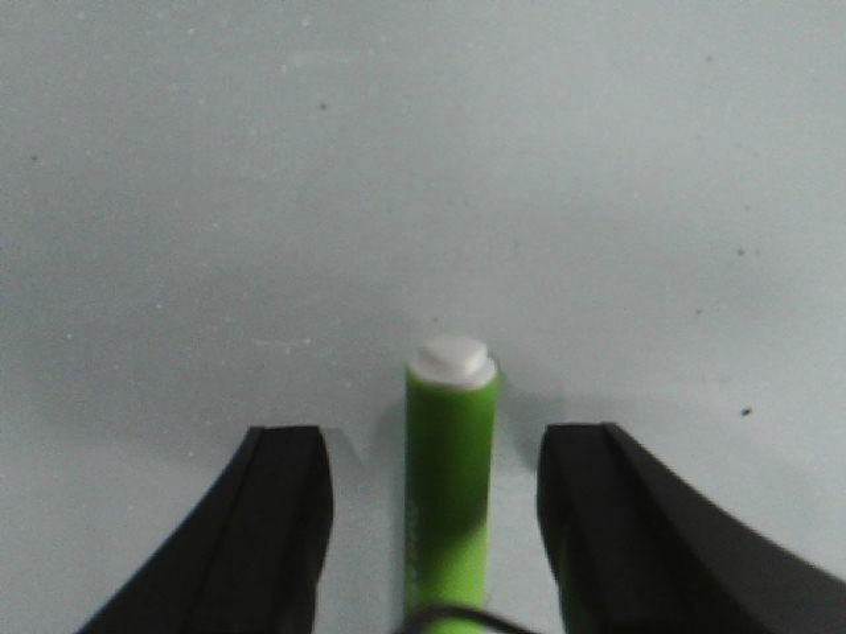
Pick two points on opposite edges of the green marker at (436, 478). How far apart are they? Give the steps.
Actual size ≈ 1.6 cm
Endpoints: (404, 478), (489, 479)
Size in pixels = √((489 - 404)² + (479 - 478)²) = 85 px
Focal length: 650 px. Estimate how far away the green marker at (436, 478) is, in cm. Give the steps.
Depth = focal length · actual size / size in pixels = 650 · 1.6 / 85 = 12.2 cm
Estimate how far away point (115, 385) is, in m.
0.122
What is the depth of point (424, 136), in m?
0.111
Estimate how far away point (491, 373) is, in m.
0.114
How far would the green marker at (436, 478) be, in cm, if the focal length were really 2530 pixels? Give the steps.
Depth = focal length · actual size / size in pixels = 2530 · 1.6 / 85 = 47.6 cm
